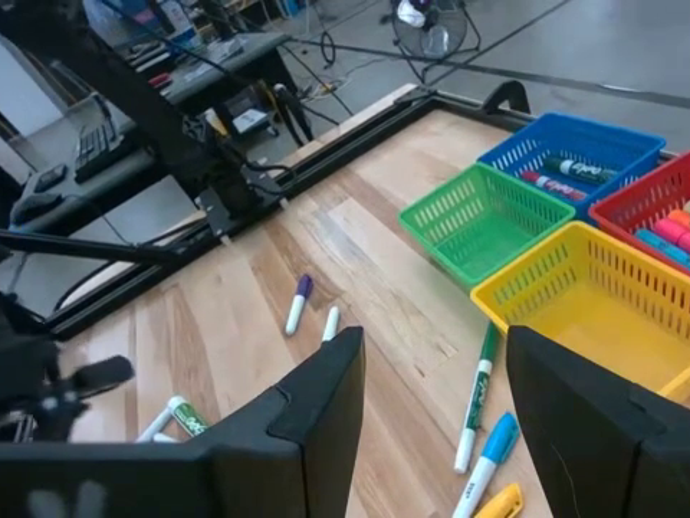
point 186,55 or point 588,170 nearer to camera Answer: Point 588,170, I think.
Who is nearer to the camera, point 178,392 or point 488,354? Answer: Point 488,354.
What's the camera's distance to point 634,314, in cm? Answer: 33.7 centimeters, roughly.
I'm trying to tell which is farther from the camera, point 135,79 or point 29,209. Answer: Looks like point 29,209.
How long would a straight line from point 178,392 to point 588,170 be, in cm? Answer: Estimated: 49.9 centimeters.
